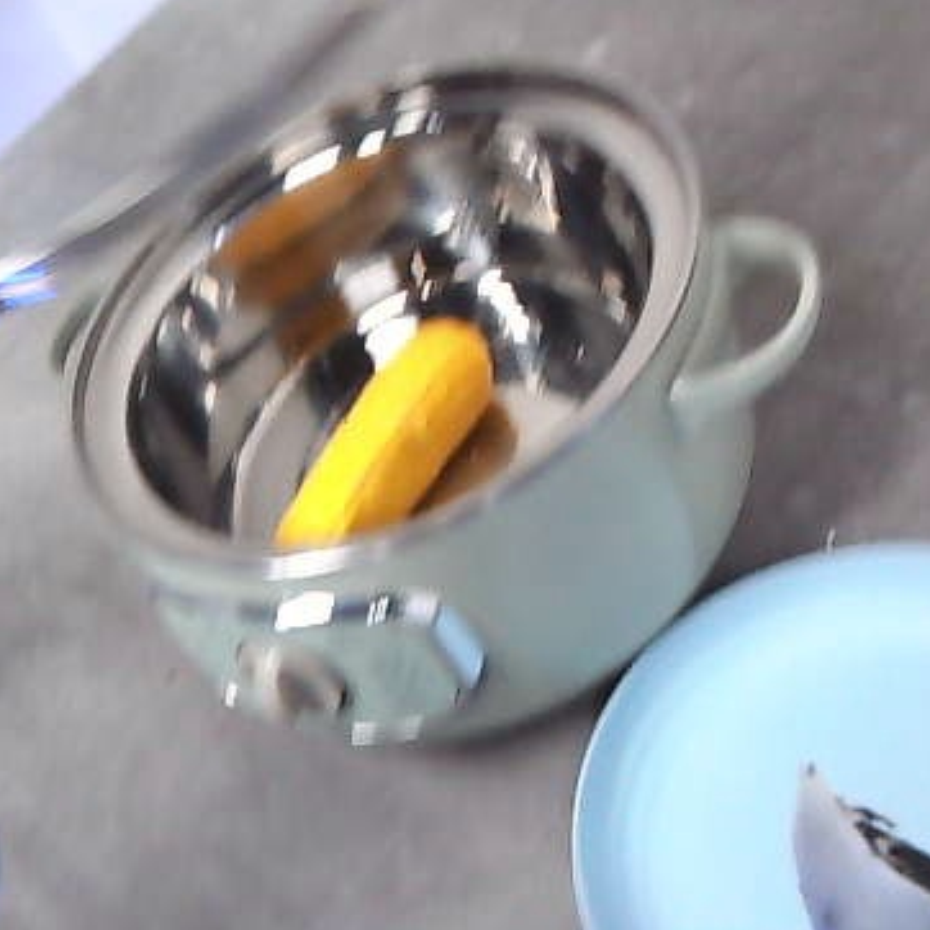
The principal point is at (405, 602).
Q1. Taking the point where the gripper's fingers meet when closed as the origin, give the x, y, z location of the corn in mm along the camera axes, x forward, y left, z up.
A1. (310, 9, 81)

